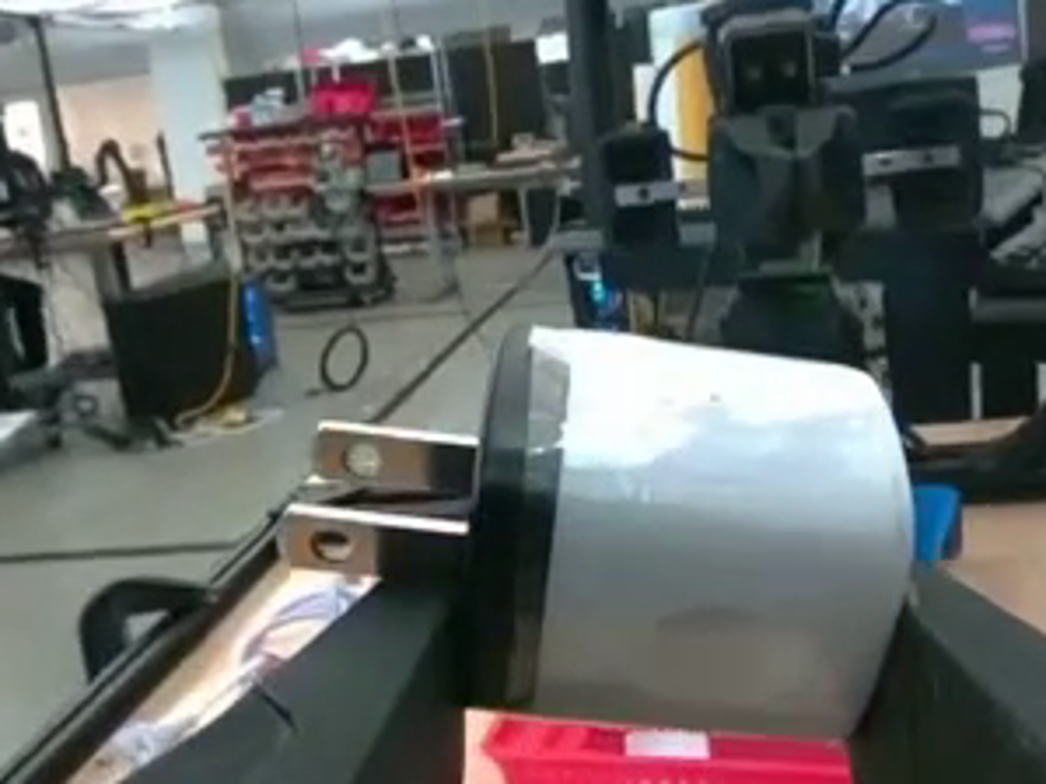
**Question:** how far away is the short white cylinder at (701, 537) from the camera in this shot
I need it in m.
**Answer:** approx. 0.090m

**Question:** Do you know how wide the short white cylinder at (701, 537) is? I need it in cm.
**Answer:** approx. 3.5cm

